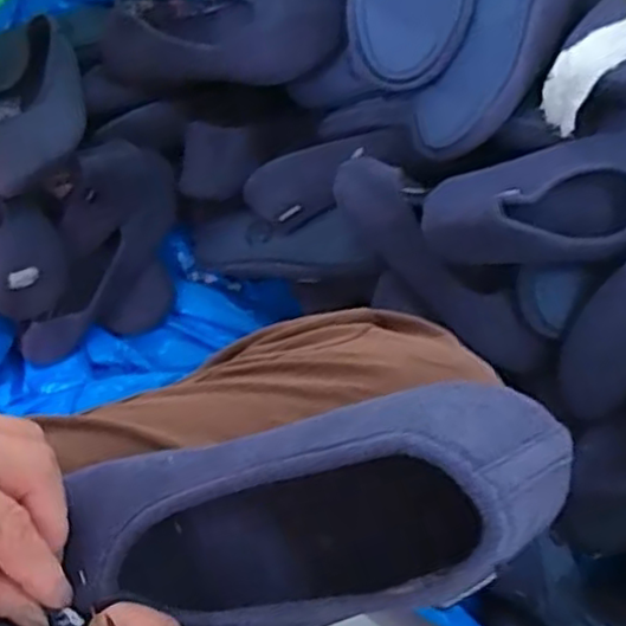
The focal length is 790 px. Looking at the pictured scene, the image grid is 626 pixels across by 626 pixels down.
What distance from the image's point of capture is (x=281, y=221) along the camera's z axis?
0.816 m

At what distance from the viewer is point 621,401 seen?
0.724 metres

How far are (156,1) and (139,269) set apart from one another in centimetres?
27.4

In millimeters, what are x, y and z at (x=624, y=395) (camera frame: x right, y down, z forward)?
(264, 75, 723)

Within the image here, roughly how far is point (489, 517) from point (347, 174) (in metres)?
0.515

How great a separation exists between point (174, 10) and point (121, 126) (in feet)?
0.423

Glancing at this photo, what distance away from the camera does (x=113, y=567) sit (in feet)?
0.961

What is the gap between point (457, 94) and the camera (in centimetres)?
72.0

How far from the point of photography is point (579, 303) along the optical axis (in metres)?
0.725

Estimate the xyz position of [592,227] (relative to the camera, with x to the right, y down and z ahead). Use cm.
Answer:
(22.9, -6.7, 71.2)

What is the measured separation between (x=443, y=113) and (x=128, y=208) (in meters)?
0.328

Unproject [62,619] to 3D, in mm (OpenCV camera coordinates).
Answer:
(-99, 121, 293)

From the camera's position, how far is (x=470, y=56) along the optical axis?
2.353ft

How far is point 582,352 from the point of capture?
0.711 metres

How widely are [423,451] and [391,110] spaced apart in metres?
0.581

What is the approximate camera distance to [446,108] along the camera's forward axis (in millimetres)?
722

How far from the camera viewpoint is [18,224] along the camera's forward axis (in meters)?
0.786

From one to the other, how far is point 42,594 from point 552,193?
1.841 feet
